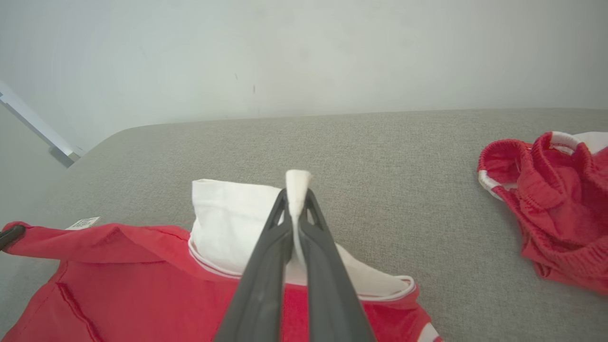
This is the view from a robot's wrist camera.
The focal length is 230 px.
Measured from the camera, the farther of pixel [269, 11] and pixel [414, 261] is pixel [269, 11].
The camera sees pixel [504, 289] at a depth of 0.16 m.
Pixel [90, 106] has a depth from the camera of 0.74 m.
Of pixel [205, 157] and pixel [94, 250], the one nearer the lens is pixel [94, 250].
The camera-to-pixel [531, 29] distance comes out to 0.31 m.
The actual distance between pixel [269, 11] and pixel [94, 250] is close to 0.44 m.
